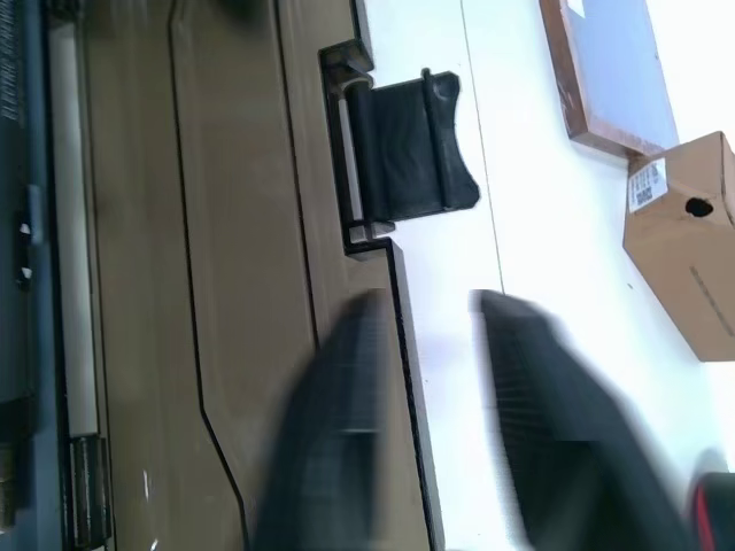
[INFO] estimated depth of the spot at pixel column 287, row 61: 4 inches.
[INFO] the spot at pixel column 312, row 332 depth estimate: 4 inches.
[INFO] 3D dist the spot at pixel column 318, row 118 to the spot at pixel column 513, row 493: 4 inches.
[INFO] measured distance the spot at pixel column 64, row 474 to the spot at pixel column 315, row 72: 5 inches.
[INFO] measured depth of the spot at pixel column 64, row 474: 4 inches.
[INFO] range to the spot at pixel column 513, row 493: 3 inches.
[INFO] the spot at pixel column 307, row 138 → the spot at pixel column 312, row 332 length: 2 inches.
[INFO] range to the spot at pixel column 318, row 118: 4 inches.
